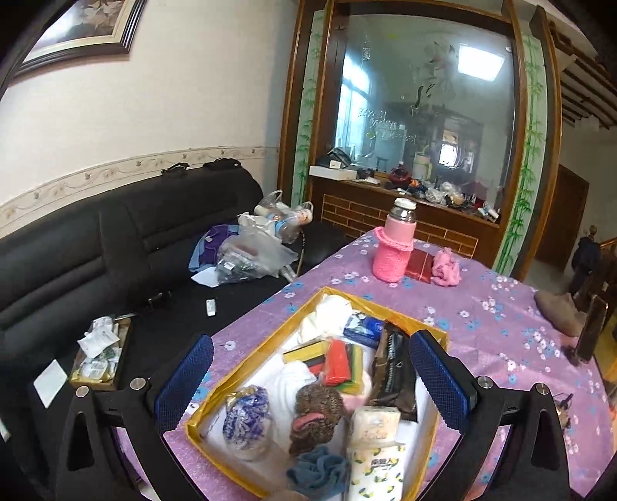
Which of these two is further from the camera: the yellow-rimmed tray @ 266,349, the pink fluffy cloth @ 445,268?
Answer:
Ranking the yellow-rimmed tray @ 266,349 and the pink fluffy cloth @ 445,268 by depth, the farther comes out as the pink fluffy cloth.
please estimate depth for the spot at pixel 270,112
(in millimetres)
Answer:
Looking through the camera, the spot at pixel 270,112 is about 1528 mm away.
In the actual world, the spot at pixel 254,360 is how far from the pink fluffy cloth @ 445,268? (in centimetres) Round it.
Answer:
Taking depth into account, the spot at pixel 254,360 and the pink fluffy cloth @ 445,268 are 51 cm apart.
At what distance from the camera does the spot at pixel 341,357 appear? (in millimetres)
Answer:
The camera sees the spot at pixel 341,357 at a depth of 257 mm.
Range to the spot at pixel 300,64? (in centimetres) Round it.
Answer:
In this image, the depth of the spot at pixel 300,64 is roughly 123 cm.
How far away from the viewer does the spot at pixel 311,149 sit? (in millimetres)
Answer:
The distance between the lens and the spot at pixel 311,149 is 1402 mm.
